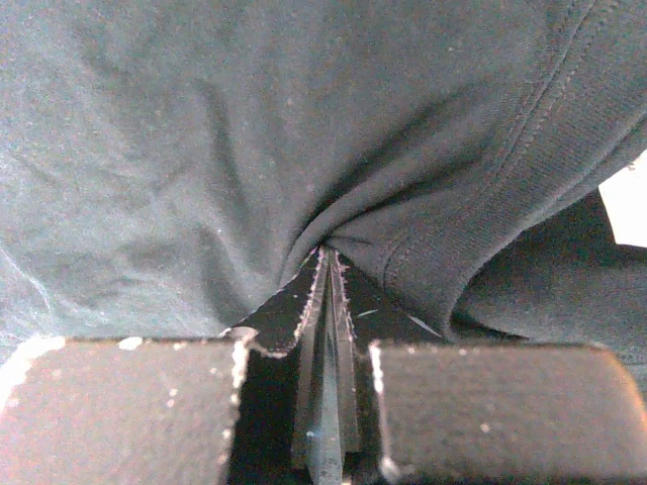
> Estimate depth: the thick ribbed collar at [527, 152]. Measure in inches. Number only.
4.9
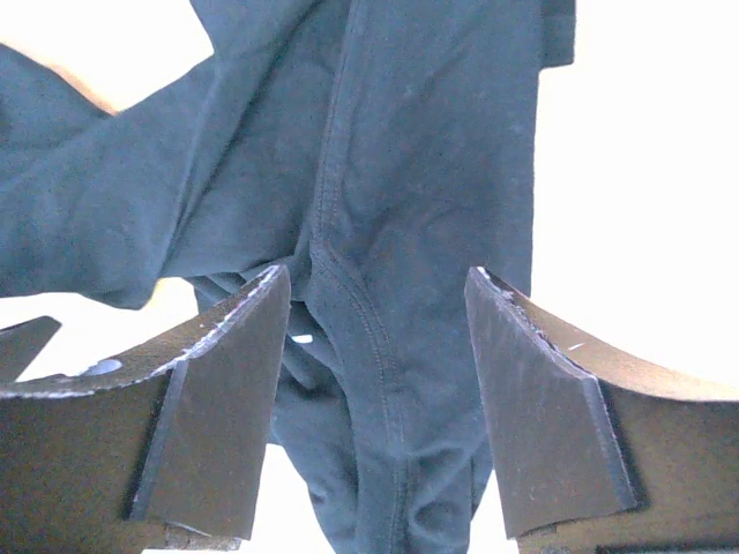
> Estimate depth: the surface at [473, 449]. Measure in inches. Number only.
8.6
